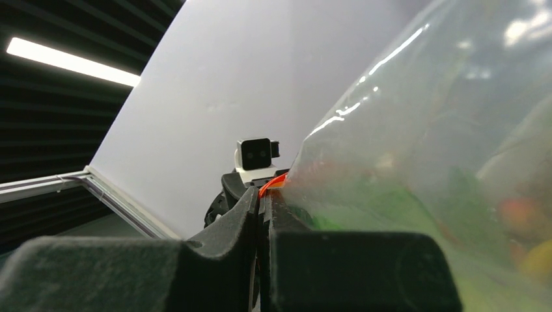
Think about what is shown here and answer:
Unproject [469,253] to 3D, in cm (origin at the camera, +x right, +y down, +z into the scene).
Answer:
(20.6, 10.0, 29.7)

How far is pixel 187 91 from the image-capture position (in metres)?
0.771

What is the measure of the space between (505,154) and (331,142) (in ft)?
0.672

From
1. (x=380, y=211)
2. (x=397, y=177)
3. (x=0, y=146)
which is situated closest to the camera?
(x=380, y=211)

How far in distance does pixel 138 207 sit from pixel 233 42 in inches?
20.50

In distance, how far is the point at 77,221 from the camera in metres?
2.764

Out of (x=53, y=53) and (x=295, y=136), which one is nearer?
(x=295, y=136)

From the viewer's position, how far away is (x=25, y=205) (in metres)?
2.170

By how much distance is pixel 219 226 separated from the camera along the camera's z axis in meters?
0.093

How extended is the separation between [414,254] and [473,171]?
0.332 meters

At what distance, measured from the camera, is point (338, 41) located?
0.685m

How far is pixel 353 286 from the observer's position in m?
0.030

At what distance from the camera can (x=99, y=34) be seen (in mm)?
1526

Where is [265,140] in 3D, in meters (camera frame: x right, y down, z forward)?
(-0.015, -0.025, 0.381)

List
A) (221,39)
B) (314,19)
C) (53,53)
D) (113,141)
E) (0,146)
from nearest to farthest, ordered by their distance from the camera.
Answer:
(314,19), (221,39), (113,141), (53,53), (0,146)

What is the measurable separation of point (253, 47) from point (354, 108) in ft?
1.733

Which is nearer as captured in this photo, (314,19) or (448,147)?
(448,147)

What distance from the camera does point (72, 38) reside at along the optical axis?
1.429m

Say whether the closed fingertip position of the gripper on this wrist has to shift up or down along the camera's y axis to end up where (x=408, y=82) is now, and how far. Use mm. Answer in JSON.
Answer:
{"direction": "up", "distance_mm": 98}

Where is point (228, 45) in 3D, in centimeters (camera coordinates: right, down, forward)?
(-12.7, -30.0, 74.2)

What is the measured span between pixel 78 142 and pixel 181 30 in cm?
159.6

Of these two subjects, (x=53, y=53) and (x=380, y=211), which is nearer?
(x=380, y=211)

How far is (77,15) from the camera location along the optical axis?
4.518 ft

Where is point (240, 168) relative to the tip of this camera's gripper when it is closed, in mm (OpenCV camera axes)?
(-39, -4, 226)

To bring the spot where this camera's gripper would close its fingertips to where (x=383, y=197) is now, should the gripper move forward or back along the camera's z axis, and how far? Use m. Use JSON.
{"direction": "forward", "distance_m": 0.125}

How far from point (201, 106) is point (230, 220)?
28.09 inches

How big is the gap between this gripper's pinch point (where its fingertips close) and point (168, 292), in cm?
11.2
